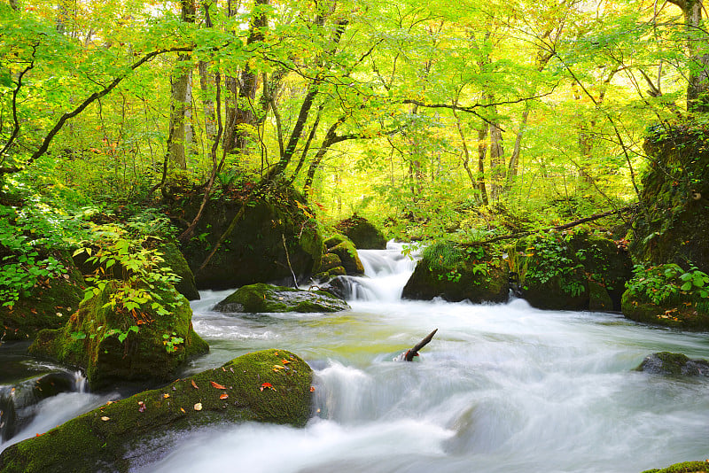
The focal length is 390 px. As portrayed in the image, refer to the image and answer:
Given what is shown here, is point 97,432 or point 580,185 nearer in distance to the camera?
point 97,432

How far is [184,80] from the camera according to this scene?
914 centimetres

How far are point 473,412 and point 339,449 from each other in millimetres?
1447

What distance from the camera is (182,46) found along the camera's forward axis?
4.82 meters

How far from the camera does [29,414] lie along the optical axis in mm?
3512

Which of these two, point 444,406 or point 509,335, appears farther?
point 509,335

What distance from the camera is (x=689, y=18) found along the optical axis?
7.49m

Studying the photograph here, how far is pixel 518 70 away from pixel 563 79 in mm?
910

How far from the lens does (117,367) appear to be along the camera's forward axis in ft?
12.6

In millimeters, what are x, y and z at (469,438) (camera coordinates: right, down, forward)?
(1087, 1909, 3672)

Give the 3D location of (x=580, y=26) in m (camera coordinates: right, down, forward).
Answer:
(5.87, -5.47, 10.09)

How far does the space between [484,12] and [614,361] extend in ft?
31.6

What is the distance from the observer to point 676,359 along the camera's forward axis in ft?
14.9

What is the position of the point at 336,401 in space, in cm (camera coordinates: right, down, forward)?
(-19, 175, 411)

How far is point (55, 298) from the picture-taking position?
567cm

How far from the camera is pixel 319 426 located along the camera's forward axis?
3748mm

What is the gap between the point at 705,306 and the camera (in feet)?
21.4

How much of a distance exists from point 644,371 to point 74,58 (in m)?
7.95

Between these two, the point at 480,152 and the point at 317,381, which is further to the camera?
the point at 480,152

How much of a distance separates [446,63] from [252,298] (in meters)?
6.79

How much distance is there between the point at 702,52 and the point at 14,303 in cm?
1087

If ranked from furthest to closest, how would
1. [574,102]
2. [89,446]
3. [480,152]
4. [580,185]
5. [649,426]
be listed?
[480,152]
[580,185]
[574,102]
[649,426]
[89,446]

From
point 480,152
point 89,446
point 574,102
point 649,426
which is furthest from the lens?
point 480,152
